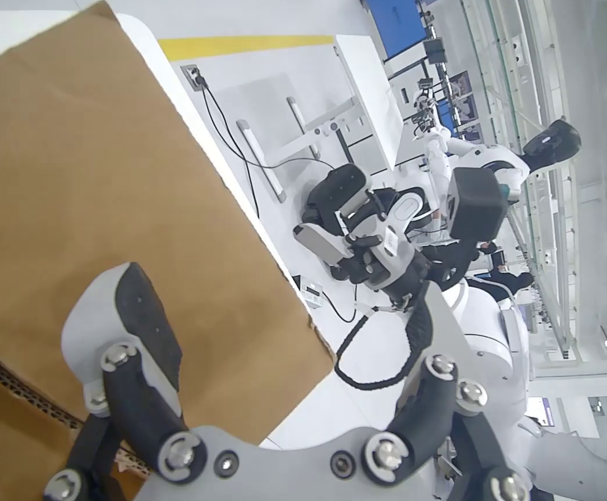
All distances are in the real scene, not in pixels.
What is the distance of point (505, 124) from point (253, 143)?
5705 mm

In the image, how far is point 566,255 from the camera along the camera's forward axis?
16.288 feet

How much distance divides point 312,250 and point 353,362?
2.031m

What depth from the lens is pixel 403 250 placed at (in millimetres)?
286

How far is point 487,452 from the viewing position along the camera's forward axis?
0.068m

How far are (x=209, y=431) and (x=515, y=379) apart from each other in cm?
34.8

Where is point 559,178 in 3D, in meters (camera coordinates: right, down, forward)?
(4.443, -1.264, 4.861)

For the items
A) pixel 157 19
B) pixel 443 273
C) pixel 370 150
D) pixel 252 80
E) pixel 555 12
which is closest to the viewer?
pixel 443 273

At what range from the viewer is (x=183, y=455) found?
0.052 m

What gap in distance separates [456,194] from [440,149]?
51.73 inches

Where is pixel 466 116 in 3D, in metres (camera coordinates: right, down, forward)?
(3.061, -2.514, 5.408)

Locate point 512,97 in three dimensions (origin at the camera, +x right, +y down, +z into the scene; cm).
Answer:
(371.2, -272.5, 504.3)

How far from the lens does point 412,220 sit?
1.788 meters

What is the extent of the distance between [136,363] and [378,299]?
2671mm

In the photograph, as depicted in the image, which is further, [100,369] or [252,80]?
[252,80]

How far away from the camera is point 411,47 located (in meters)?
4.941

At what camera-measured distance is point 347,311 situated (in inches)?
81.18

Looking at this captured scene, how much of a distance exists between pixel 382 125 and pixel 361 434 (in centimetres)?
144.6

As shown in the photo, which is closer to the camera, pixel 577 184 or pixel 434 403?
pixel 434 403

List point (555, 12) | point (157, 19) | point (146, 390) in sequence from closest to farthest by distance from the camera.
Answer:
point (146, 390) < point (157, 19) < point (555, 12)

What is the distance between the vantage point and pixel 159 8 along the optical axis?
1245 millimetres

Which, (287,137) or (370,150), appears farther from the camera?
(370,150)

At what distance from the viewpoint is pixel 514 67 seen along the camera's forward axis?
485.2 cm
